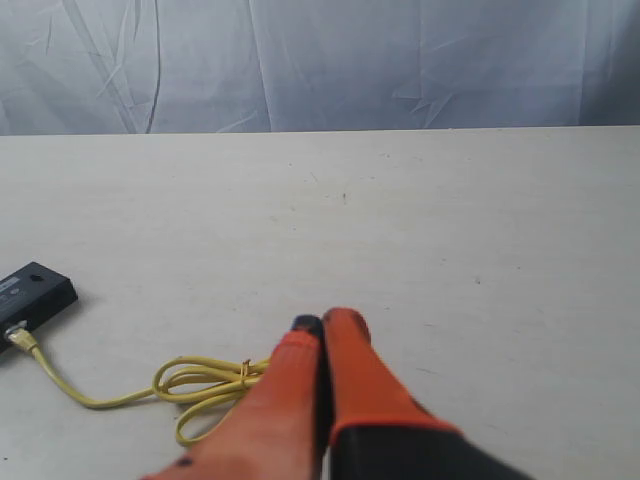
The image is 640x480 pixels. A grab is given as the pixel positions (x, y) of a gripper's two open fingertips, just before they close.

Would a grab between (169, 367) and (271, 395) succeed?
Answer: Yes

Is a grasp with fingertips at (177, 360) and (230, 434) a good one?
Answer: Yes

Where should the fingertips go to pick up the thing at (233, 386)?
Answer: [[149, 379], [270, 401]]

